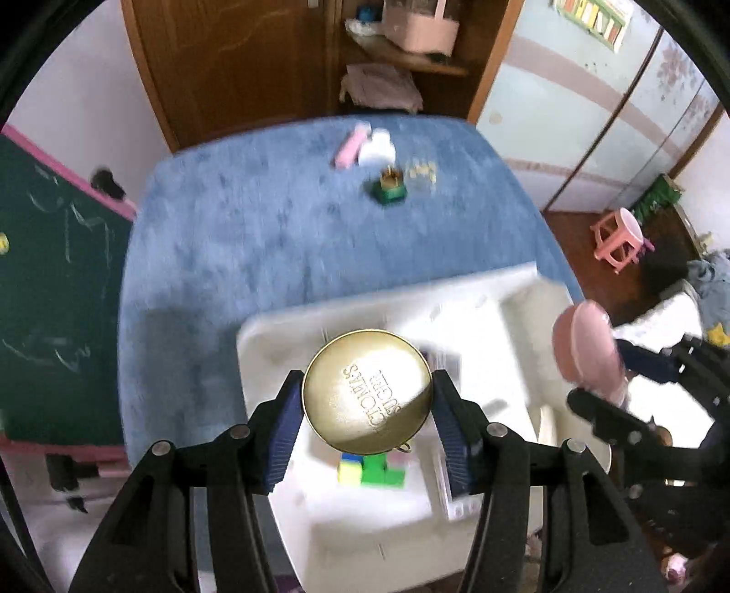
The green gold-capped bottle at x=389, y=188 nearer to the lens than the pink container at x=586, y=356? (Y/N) N
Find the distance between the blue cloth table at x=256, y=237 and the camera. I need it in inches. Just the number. 12.6
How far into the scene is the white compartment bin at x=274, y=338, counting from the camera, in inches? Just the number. 8.9
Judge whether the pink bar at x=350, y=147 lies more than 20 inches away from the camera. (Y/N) N
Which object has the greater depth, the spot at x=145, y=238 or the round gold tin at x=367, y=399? spot at x=145, y=238
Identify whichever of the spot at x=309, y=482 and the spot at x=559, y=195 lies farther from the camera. spot at x=559, y=195
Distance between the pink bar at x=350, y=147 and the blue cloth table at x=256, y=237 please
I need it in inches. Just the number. 7.6
